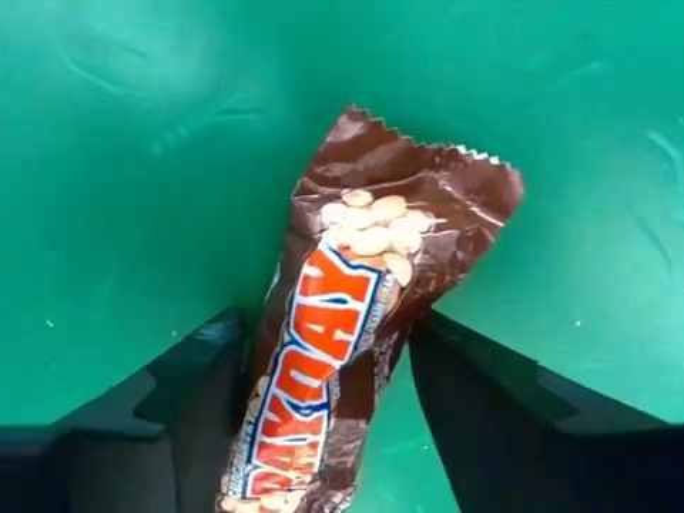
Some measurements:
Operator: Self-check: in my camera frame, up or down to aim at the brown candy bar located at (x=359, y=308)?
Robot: Up.
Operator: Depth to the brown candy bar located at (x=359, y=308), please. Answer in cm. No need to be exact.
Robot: ~8 cm.
